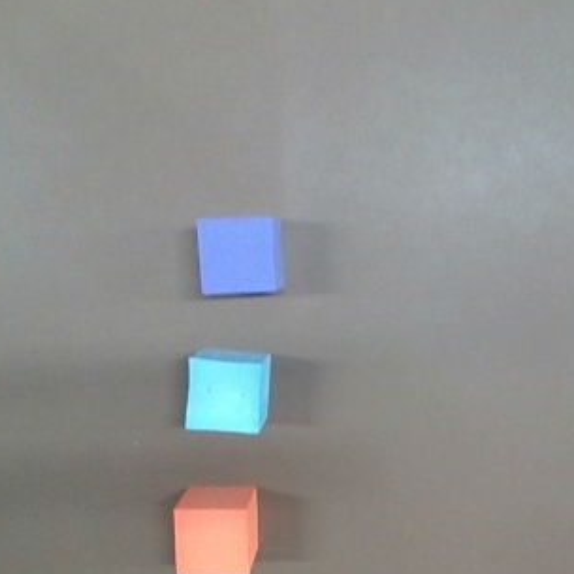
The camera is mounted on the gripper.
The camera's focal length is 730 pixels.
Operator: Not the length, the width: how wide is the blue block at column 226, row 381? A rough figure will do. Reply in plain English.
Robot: A gripper closing on the blue block at column 226, row 381 needs an opening of about 7 centimetres.
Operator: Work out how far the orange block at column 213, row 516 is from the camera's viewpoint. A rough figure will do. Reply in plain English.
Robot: Relative to the camera, the orange block at column 213, row 516 sits at a depth of 61 centimetres.
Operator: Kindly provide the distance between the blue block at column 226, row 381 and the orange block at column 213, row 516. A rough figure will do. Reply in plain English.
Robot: Straight-line distance, the blue block at column 226, row 381 to the orange block at column 213, row 516: 12 centimetres.
